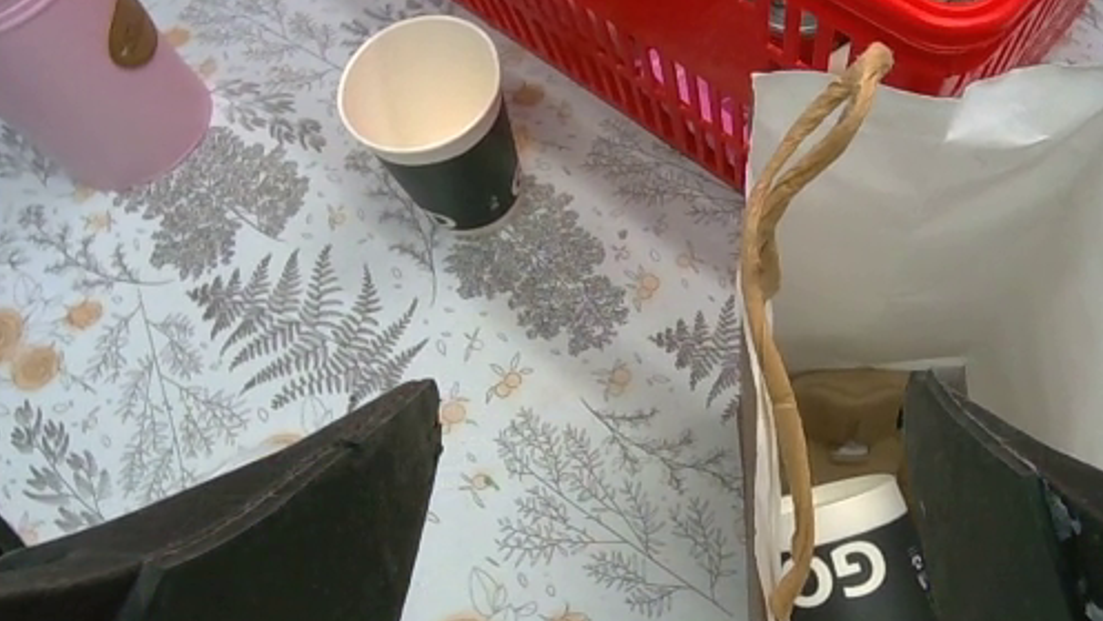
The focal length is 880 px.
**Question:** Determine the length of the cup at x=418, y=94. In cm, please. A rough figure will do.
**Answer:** 11

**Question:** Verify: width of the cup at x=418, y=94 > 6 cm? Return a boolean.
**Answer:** True

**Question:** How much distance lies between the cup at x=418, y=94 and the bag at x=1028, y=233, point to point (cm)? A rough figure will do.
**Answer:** 35

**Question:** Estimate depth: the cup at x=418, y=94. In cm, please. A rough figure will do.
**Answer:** 50

